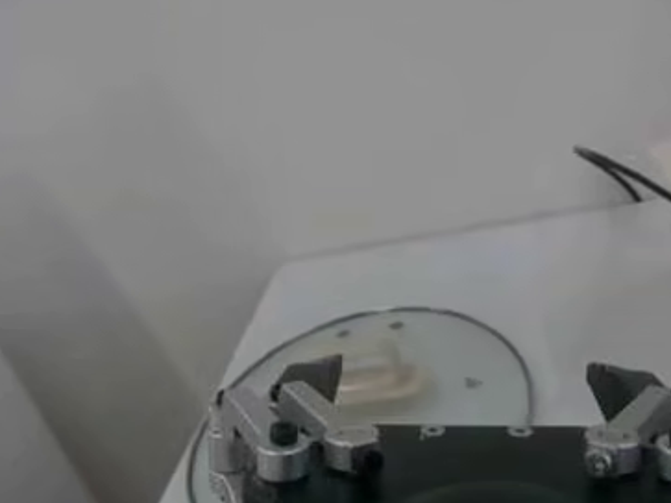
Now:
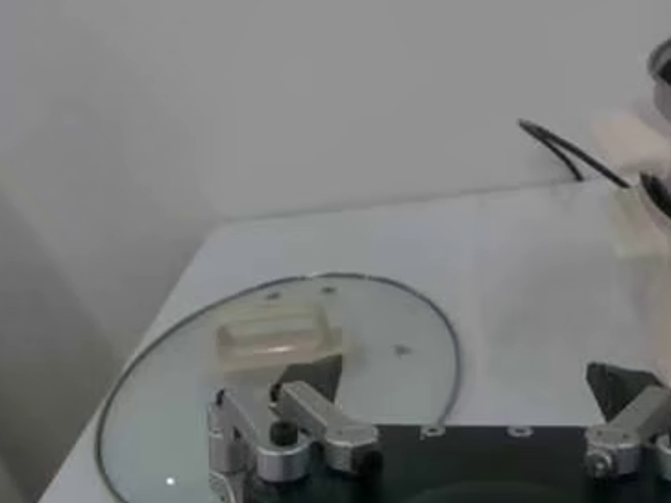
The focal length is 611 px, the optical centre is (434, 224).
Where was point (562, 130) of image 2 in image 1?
[620, 155]
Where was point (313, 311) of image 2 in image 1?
[384, 347]
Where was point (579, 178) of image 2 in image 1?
[638, 199]
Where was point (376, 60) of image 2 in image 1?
[431, 97]
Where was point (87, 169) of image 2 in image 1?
[165, 217]
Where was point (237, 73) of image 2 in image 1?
[300, 118]
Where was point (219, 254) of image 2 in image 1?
[290, 292]
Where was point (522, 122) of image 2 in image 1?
[578, 149]
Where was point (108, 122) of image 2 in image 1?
[182, 173]
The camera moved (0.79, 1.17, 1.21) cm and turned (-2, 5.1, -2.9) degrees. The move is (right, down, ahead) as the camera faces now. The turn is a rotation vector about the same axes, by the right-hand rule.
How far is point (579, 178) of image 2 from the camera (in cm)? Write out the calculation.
Same point in image 1: (638, 199)
Lens distortion: small
Without the rotation = (638, 199) rotated by (2, -5.1, 2.9) degrees = (581, 187)
Shift in y = 187 - 178 = 9 px, too small to triangulate
Depth by eye ~ 73.9 cm
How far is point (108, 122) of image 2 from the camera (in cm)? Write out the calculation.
Same point in image 1: (182, 173)
Lens distortion: small
Without the rotation = (182, 173) rotated by (2, -5.1, 2.9) degrees = (118, 134)
Shift in y = 134 - 122 = 12 px
Pixels from centre = 134 - 224 = -90 px
Depth = (focal length * move down - pixels from centre * move ahead) / shift = (611 * 1.17 - (-90) * 1.21) / 12 = (714.87 - (-108.9)) / 12 = 823.77 / 12 = 68.6 cm
